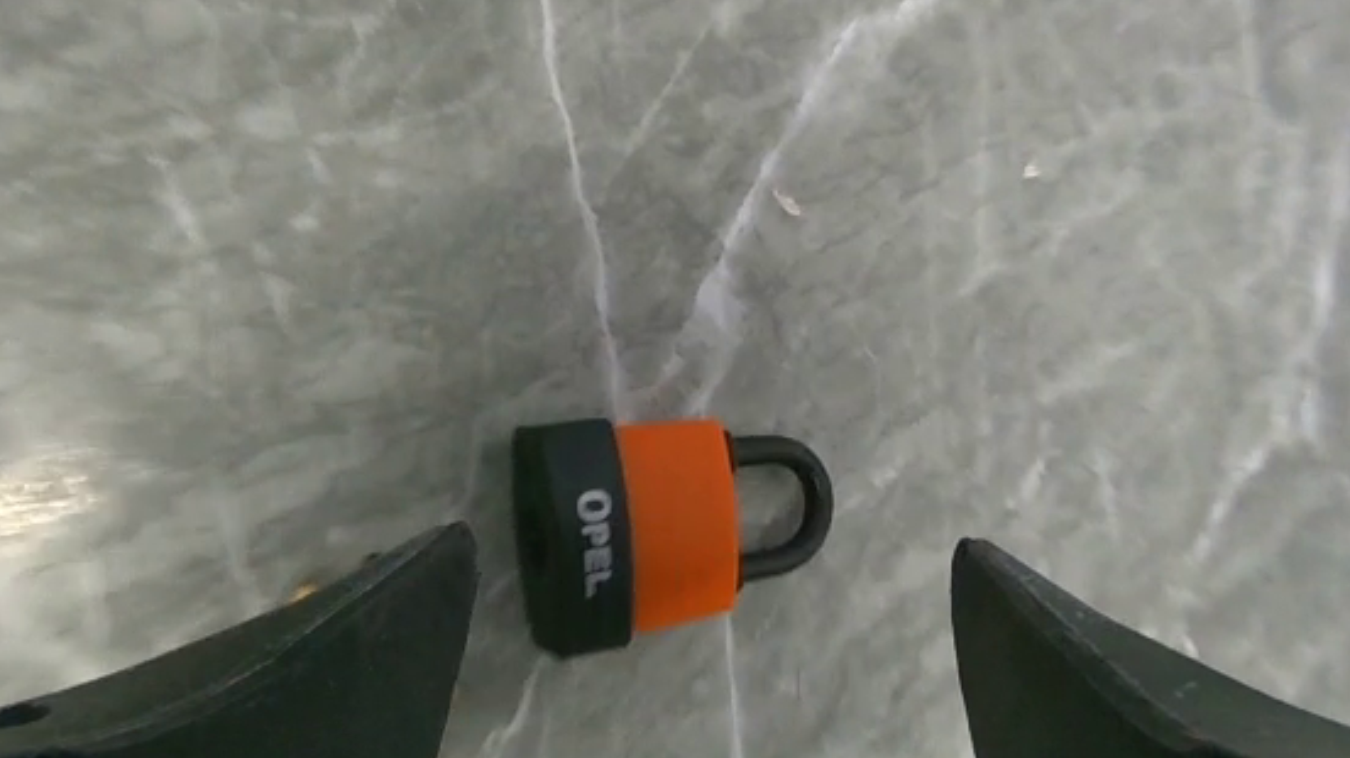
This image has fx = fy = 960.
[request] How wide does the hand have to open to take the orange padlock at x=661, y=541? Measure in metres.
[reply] 0.041
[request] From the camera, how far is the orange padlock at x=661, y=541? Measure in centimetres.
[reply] 19.0
